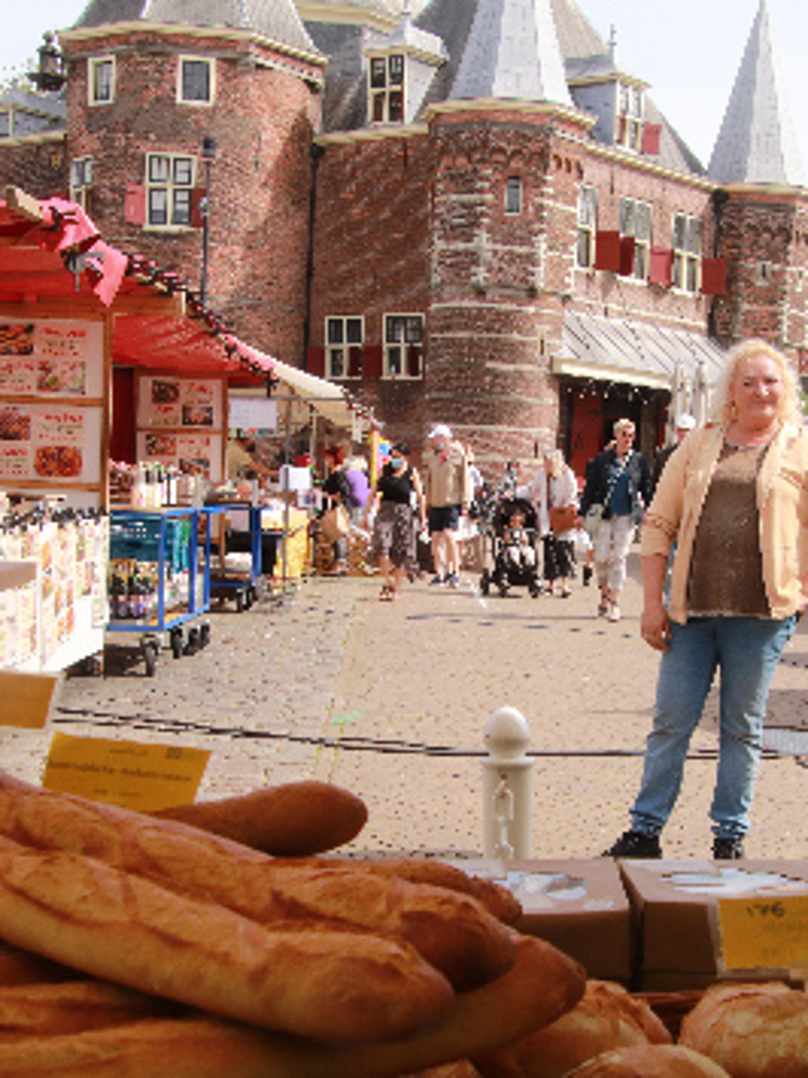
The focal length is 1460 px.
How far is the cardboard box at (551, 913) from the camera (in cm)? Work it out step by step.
Edges: (441, 859), (612, 860)
Real size ≈ 28.2 cm
Size in the image = √((612 - 441)² + (860 - 859)²) = 171 px
Depth = focal length × real size / size in the image = 1460 × 28.2 / 171 = 240.8 cm
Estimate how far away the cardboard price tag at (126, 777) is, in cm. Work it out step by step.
Edges: (45, 763), (201, 782)
Real size ≈ 24.6 cm
Size in the image = √((201 - 45)² + (782 - 763)²) = 157 px
Depth = focal length × real size / size in the image = 1460 × 24.6 / 157 = 228.8 cm
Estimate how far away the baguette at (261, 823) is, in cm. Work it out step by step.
Edges: (155, 812), (367, 818)
Real size ≈ 26.6 cm
Size in the image = √((367 - 155)² + (818 - 812)²) = 212 px
Depth = focal length × real size / size in the image = 1460 × 26.6 / 212 = 183.2 cm
